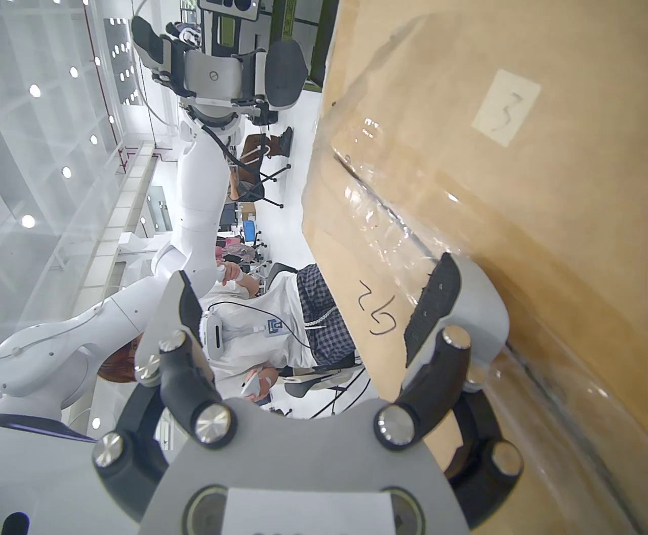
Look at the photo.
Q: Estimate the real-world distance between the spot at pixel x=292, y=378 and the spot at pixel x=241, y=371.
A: about 33 cm
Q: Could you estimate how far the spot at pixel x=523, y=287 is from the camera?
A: about 8 cm
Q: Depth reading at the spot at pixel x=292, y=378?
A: about 115 cm
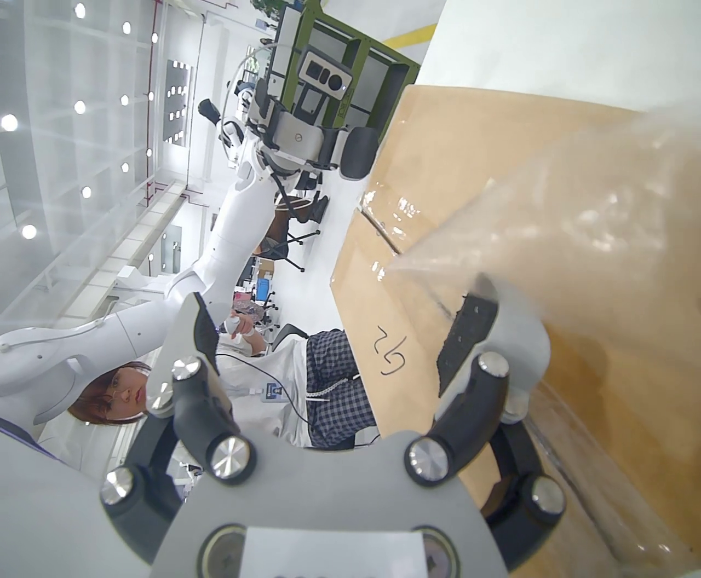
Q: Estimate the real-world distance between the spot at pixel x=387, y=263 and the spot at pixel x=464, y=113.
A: about 12 cm
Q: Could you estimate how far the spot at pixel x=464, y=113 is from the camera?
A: about 16 cm
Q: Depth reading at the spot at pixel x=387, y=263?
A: about 23 cm
